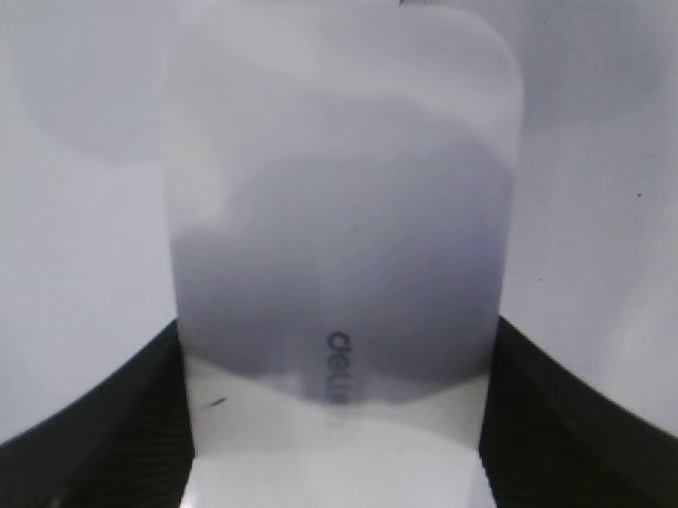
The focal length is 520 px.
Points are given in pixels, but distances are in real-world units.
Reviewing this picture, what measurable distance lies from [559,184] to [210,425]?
23.9 centimetres

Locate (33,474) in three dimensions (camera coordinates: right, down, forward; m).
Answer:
(-0.037, 0.029, 0.063)

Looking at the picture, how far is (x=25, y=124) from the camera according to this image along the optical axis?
0.230m

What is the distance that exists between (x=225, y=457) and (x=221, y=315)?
0.034 metres

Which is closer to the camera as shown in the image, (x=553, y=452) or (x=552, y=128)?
(x=553, y=452)

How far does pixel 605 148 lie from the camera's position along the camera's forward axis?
28.6cm

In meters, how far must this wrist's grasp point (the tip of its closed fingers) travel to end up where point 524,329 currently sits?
0.202

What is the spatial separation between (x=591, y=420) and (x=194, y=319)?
0.223 feet

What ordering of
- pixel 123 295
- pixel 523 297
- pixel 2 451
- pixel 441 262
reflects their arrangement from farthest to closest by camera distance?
1. pixel 523 297
2. pixel 123 295
3. pixel 441 262
4. pixel 2 451

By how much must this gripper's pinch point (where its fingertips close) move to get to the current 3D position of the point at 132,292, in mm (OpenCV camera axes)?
(-97, 2, 126)

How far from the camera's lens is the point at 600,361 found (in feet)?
0.992

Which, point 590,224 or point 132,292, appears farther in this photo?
point 590,224

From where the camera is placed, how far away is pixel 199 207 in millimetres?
89

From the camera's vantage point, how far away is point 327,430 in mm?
105

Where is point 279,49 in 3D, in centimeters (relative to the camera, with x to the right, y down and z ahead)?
(-1.0, -2.9, 8.2)

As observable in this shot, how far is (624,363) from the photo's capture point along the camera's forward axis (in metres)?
0.305

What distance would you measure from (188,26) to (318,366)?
193 mm

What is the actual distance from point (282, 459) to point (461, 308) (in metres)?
0.049

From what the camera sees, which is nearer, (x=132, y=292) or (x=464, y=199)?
(x=464, y=199)

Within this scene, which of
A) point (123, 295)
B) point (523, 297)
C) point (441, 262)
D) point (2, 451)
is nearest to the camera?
point (2, 451)

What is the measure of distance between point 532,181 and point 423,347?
8.19 inches

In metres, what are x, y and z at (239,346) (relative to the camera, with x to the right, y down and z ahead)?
(-0.019, 0.021, 0.099)

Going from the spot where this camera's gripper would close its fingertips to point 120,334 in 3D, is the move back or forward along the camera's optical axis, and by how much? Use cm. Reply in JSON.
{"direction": "forward", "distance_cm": 12.7}

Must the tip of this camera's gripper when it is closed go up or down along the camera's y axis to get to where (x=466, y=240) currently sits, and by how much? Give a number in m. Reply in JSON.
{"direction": "up", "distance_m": 0.024}

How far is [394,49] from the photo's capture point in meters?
0.082

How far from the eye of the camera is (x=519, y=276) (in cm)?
28.7

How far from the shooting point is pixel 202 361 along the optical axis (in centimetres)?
10.0
